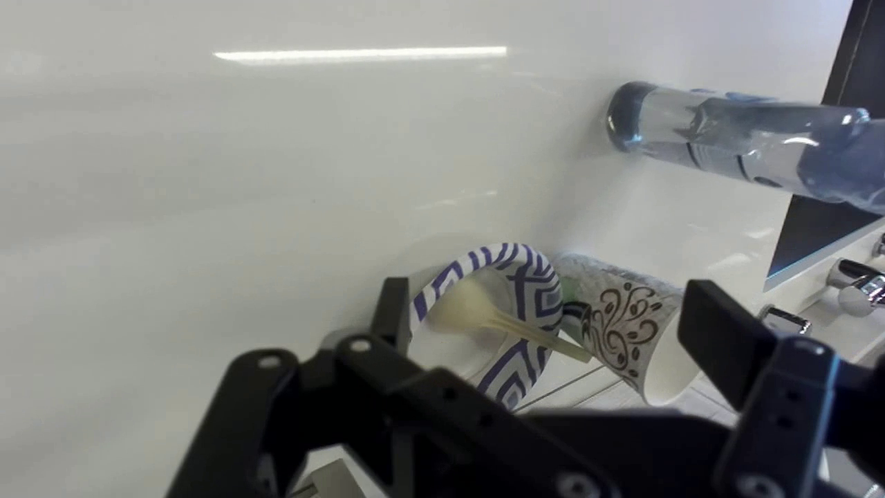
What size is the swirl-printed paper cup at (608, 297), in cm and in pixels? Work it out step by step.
True size ≈ 12.5 cm
Edges: (562, 256), (696, 374)
Apparent size = √((696 − 562)² + (374 − 256)²) = 179 px
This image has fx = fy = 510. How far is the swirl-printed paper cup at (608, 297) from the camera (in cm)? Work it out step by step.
Distance from the camera = focal length × true size ÷ apparent size = 510 × 12.5 ÷ 179 = 35.6 cm
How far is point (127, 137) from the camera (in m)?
0.214
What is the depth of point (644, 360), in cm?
32.0
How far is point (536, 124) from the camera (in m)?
0.345
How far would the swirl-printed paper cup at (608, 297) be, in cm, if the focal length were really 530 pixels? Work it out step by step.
Distance from the camera = focal length × true size ÷ apparent size = 530 × 12.5 ÷ 179 = 37.0 cm
